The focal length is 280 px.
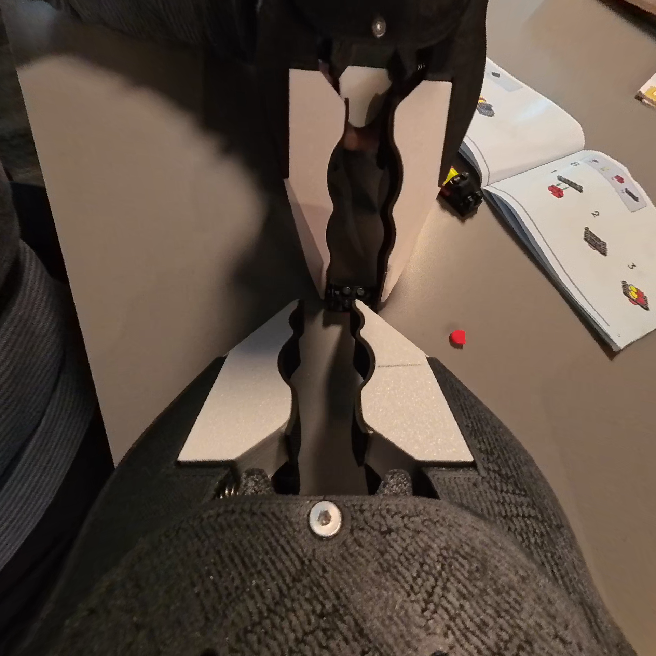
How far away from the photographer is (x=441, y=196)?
197 millimetres

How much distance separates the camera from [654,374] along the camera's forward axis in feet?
0.53

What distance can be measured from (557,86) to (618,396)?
276mm

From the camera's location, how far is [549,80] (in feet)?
0.82

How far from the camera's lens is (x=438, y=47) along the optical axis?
0.374ft

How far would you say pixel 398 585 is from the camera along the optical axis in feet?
0.14

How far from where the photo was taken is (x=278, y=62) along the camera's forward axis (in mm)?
113

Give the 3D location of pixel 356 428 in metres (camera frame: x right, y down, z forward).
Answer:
(0.008, 0.029, 0.080)

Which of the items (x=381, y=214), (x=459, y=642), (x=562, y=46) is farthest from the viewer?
(x=562, y=46)

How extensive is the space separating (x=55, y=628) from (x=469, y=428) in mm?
85

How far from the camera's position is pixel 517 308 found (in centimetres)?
17.1

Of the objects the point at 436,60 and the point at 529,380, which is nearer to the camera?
the point at 436,60

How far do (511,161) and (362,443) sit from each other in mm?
237

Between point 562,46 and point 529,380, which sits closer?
point 529,380

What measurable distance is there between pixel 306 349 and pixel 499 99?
26.1cm

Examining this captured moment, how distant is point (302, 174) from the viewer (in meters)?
0.13

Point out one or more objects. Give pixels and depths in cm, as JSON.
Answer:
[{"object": "assembly", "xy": [349, 291], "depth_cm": 15.9}, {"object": "open instruction booklet", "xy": [586, 230], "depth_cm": 18.6}]

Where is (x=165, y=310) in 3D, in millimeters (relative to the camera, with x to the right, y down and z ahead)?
(-92, -10, 156)
